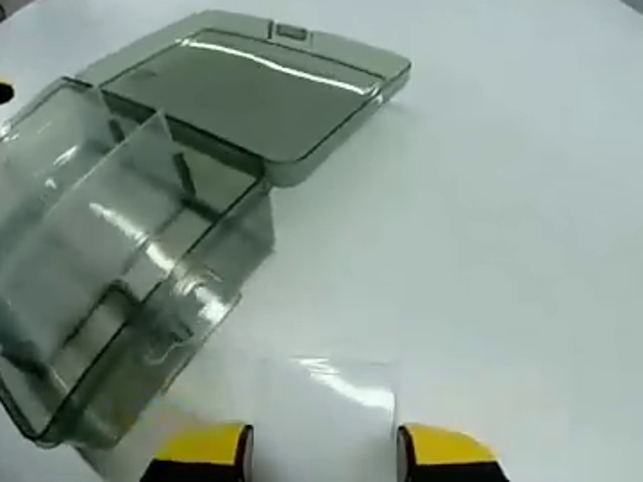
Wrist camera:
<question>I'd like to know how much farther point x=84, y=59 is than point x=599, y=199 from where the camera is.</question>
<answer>9.3 cm.</answer>
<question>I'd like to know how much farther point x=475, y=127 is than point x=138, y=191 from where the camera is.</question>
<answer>6.6 cm.</answer>
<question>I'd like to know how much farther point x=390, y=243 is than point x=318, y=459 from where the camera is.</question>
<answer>4.7 cm.</answer>
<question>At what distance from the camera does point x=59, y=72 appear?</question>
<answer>26.5 cm.</answer>
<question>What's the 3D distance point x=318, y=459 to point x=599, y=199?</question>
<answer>20.5 cm.</answer>
